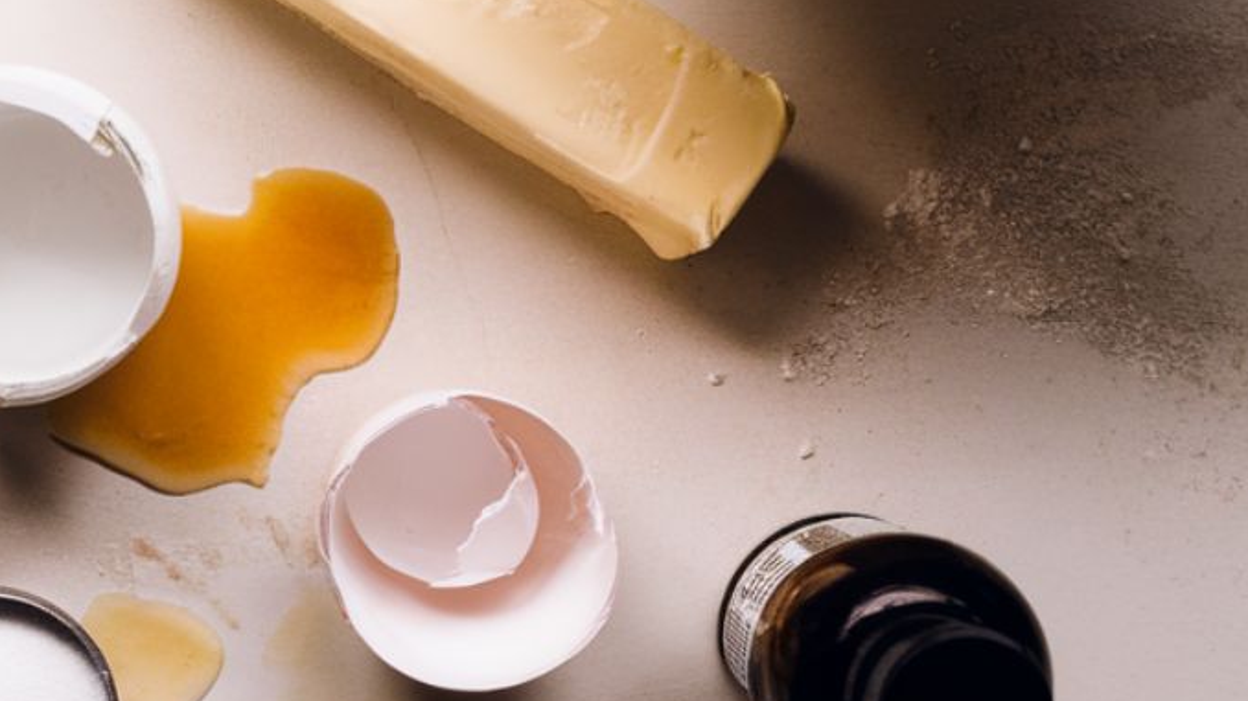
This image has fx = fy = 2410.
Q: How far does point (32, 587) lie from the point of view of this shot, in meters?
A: 0.392 meters
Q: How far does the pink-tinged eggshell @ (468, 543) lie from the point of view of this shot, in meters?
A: 0.381 meters
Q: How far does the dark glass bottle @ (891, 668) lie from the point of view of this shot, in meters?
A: 0.328 meters
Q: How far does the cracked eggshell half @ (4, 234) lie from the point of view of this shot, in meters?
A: 0.387 meters
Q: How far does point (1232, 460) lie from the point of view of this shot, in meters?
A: 0.399 meters
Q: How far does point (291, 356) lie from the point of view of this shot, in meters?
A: 0.394 meters
